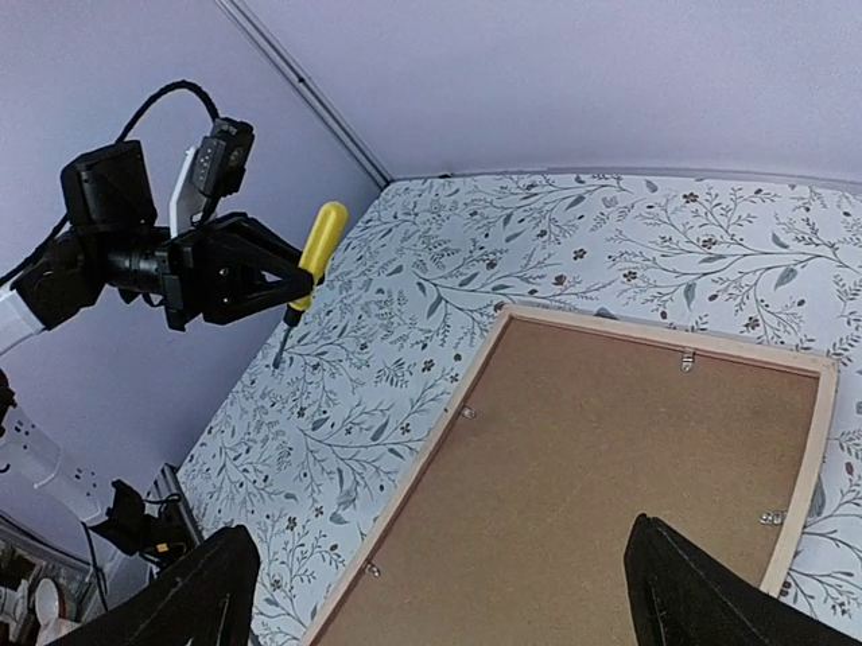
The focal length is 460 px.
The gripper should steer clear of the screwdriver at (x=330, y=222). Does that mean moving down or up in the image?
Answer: Down
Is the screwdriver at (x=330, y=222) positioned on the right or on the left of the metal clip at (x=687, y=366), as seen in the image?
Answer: Left
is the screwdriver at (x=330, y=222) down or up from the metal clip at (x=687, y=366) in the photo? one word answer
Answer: Up
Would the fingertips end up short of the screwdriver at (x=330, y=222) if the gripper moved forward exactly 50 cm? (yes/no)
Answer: No
